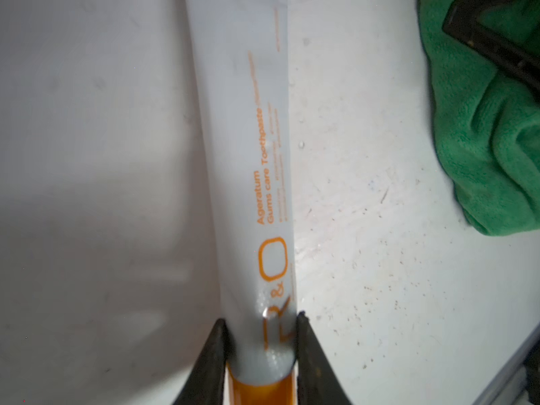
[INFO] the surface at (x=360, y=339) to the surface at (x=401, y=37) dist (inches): 6.8
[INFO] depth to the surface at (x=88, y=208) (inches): 3.1
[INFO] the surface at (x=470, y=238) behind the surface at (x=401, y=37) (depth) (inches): 2.0
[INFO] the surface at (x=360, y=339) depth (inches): 5.7
